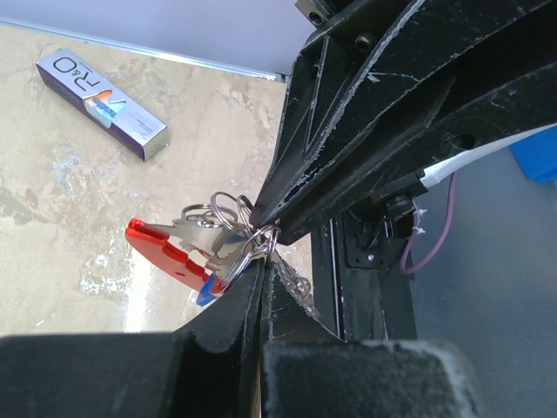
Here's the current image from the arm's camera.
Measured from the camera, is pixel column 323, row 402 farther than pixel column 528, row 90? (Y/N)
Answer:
N
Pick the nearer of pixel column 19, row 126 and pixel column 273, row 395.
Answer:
Pixel column 273, row 395
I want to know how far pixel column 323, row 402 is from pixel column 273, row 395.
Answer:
0.5 cm
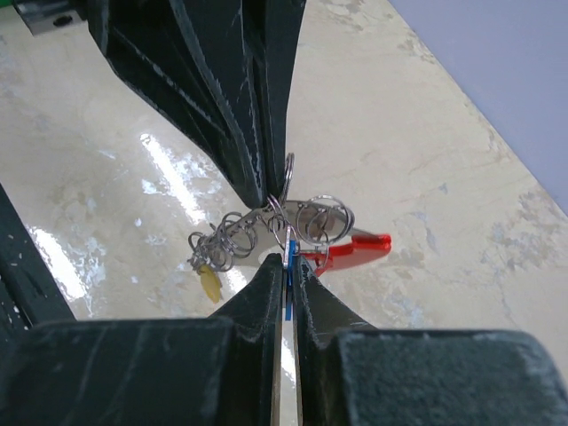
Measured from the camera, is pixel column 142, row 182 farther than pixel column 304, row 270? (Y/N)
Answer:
Y
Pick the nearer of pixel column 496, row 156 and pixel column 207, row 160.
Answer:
Pixel column 207, row 160
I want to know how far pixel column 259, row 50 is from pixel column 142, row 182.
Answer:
39.0 cm
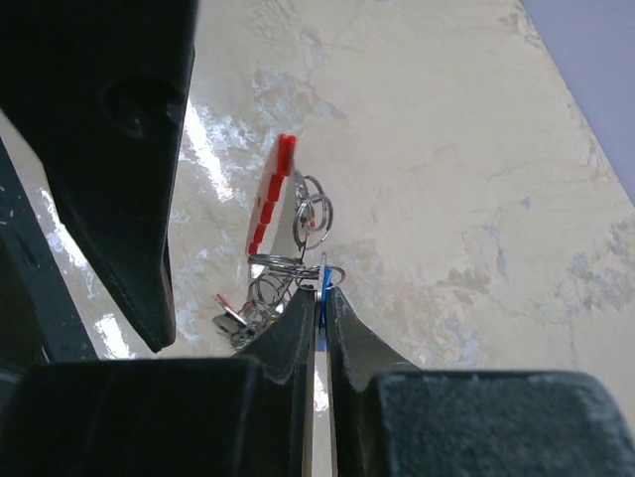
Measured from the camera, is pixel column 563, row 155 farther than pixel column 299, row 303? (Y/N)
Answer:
Y
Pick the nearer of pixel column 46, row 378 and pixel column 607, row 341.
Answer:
Pixel column 46, row 378
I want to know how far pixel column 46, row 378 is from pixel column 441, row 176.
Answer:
49.6 cm
